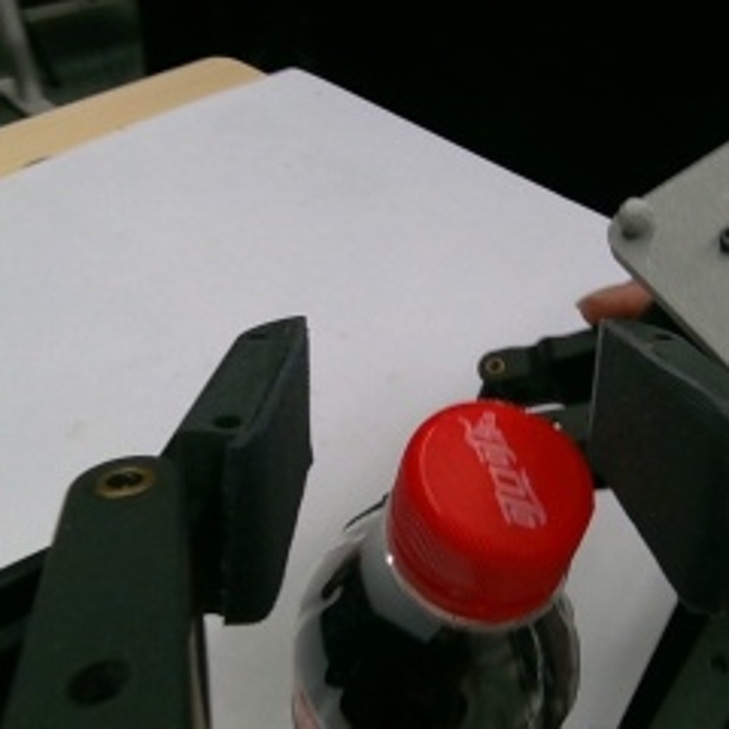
the red cap - width	2.9 cm
measured depth of the bottle	11.2 cm
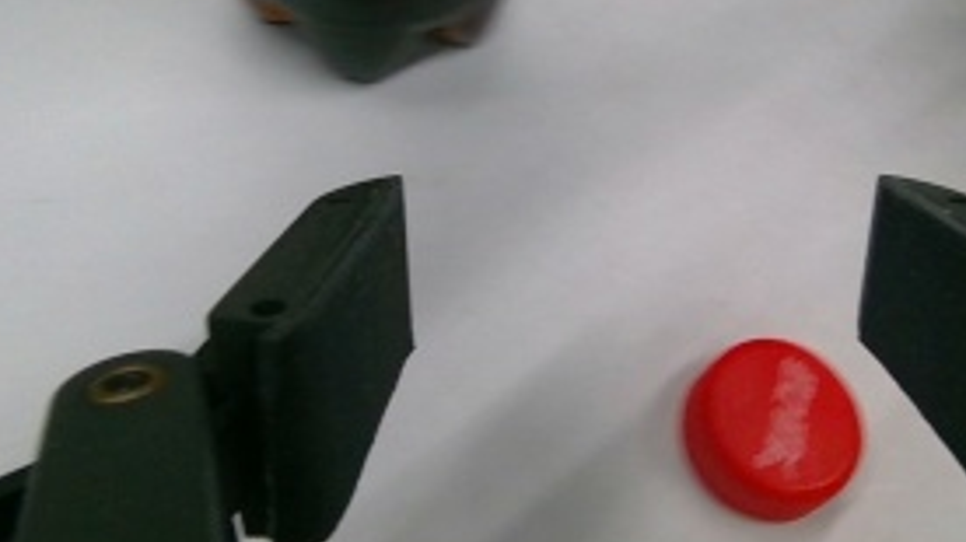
measured depth of the red cap	12.7 cm
